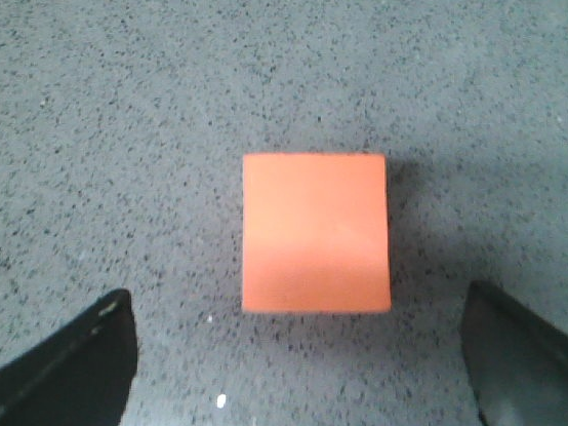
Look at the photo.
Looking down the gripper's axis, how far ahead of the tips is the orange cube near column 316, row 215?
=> The orange cube near column 316, row 215 is 0.091 metres ahead.
